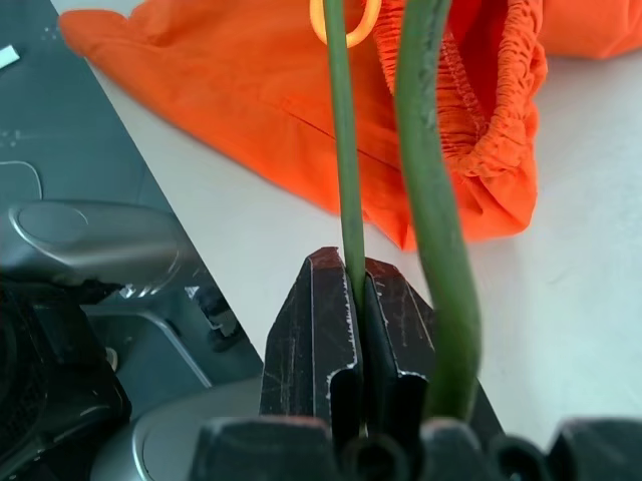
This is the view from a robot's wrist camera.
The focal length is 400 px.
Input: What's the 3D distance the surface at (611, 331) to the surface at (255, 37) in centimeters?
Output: 25.1 cm
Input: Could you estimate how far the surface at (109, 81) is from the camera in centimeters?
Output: 25.1 cm
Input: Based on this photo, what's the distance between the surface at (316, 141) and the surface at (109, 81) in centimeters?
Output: 14.8 cm
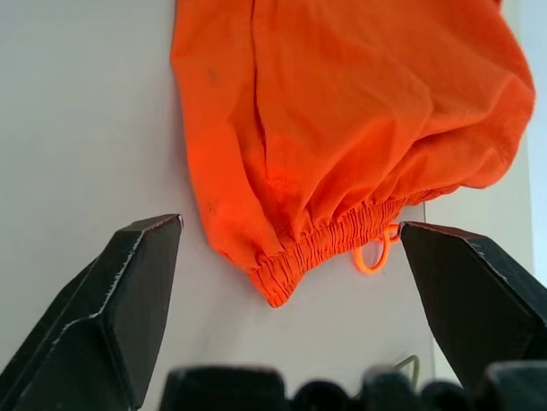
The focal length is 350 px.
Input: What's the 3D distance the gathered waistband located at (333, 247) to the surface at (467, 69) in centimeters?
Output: 13.6 cm
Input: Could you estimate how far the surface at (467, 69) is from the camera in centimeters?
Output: 21.1 cm
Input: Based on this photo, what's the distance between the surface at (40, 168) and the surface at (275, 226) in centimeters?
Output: 10.1 cm
